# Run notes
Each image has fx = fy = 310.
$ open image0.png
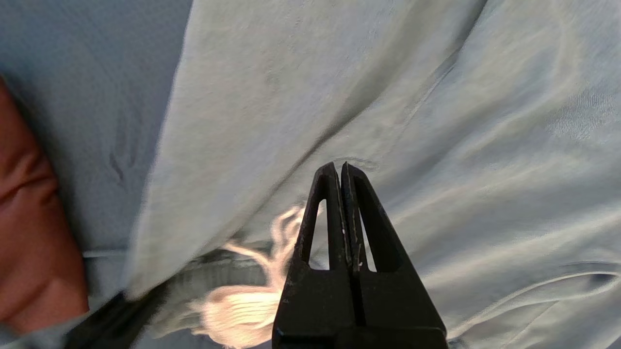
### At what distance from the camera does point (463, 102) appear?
Roughly 23.7 cm.

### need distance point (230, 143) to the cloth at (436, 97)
I'd say 16.5 cm.

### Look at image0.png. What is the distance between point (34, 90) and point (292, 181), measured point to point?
~26.2 cm

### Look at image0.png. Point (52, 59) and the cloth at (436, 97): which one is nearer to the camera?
It's the cloth at (436, 97).

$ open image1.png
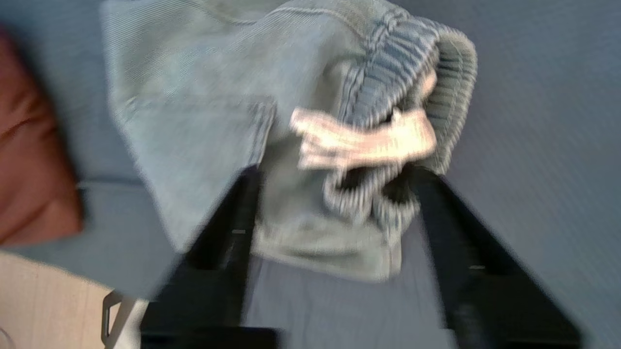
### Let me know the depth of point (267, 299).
It's roughly 33.0 cm from the lens.

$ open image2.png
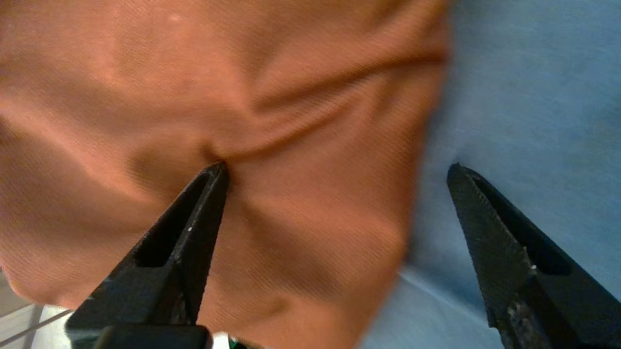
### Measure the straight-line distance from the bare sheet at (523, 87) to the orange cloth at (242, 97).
That's roughly 8.6 cm.

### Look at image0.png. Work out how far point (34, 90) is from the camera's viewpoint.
Estimated at 29.2 cm.

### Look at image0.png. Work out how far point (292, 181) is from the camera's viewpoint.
It's about 26.1 cm away.

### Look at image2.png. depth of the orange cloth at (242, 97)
Roughly 10.0 cm.

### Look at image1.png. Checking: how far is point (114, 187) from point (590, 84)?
About 46.8 cm apart.

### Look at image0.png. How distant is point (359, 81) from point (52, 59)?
About 28.9 cm, straight-line.

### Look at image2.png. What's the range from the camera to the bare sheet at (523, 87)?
9.1 cm from the camera.

